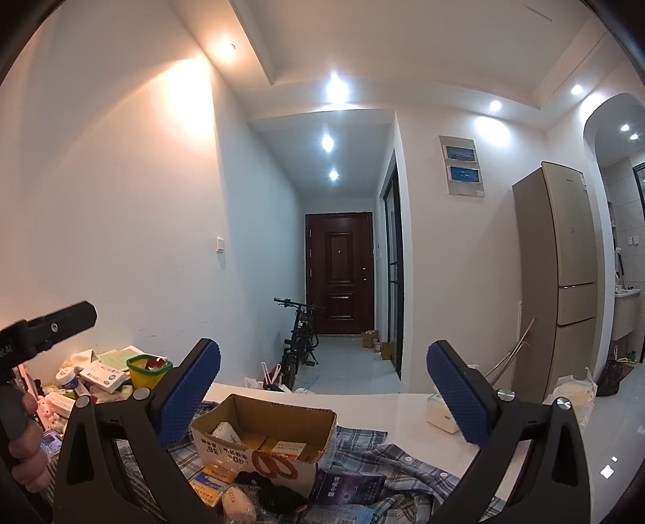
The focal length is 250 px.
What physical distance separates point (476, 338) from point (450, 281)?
479mm

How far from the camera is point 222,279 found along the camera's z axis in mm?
1544

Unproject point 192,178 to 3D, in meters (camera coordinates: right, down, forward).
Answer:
(-0.708, -0.501, 1.170)

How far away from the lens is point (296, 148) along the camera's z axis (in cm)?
248.0

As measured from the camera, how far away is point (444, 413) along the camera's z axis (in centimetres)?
40.0

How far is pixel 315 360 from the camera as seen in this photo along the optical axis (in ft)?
9.18

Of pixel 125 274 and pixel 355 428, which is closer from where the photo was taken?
pixel 355 428

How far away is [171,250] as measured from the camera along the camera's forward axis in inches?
40.99

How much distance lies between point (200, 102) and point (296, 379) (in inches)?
98.90

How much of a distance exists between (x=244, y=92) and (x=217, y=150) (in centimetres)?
61.1

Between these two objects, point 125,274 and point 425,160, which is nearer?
point 125,274

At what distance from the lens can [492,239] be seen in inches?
59.55

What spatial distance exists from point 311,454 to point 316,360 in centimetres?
257.9

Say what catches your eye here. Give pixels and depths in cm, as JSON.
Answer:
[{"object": "box", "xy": [264, 433], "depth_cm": 39.0}]

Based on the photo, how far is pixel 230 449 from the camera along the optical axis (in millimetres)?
266

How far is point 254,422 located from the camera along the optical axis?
396 mm

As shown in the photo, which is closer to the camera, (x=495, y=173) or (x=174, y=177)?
(x=174, y=177)

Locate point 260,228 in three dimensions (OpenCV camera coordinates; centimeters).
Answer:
(-57.3, -38.3, 225.5)
